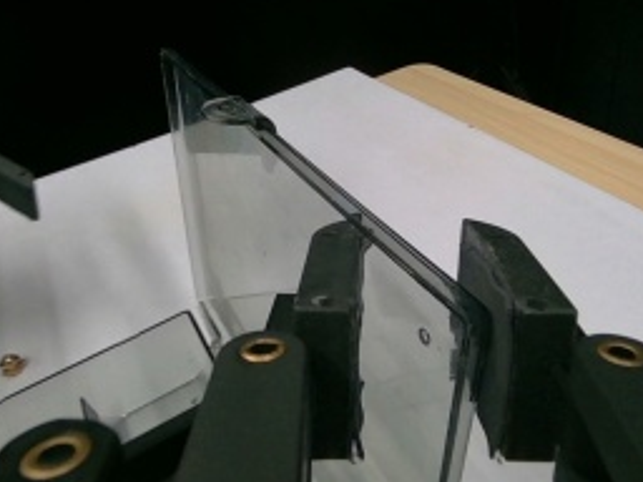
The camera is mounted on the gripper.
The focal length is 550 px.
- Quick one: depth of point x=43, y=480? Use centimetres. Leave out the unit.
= 5.1
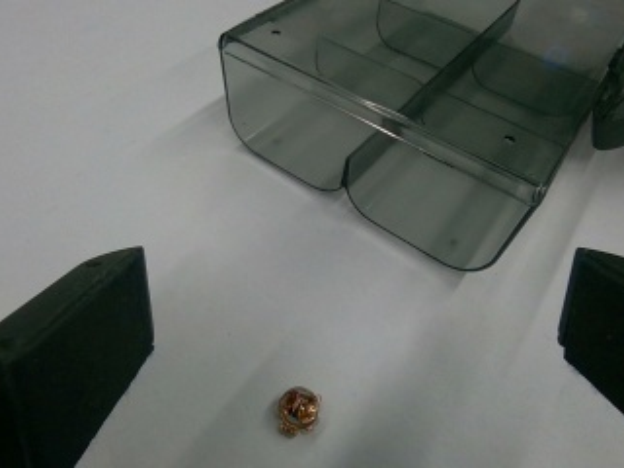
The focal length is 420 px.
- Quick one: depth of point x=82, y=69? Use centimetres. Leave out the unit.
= 22.1
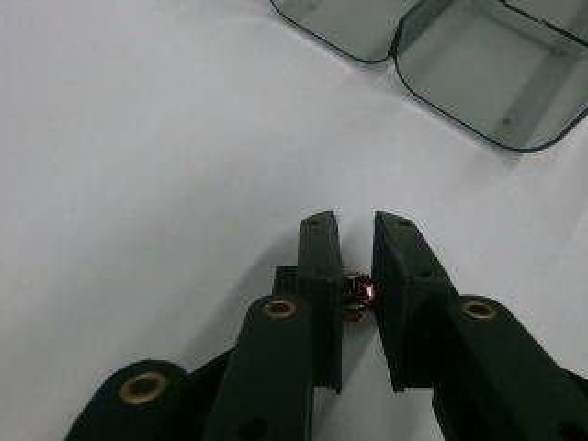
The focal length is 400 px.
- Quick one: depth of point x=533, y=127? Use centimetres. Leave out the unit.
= 12.7
